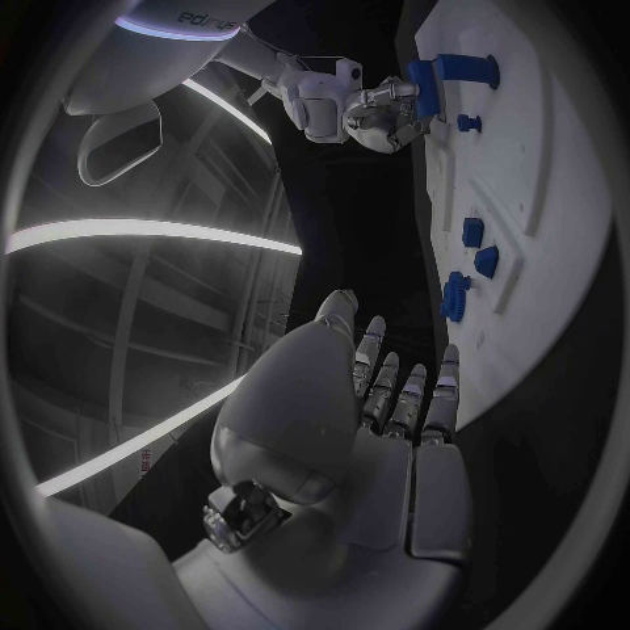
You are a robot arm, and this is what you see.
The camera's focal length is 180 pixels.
[request] Give me the direct distance from the spot at 449,177 to the spot at 452,299.
a. 13.7 cm b. 2.1 cm c. 7.4 cm d. 4.0 cm
[reply] a
[request] How far is the spot at 452,299 from me, looking through this camera?
a. 19.9 cm b. 11.7 cm
[reply] a
[request] The spot at 449,177: less than 30 cm from camera?
a. No b. Yes
[reply] b
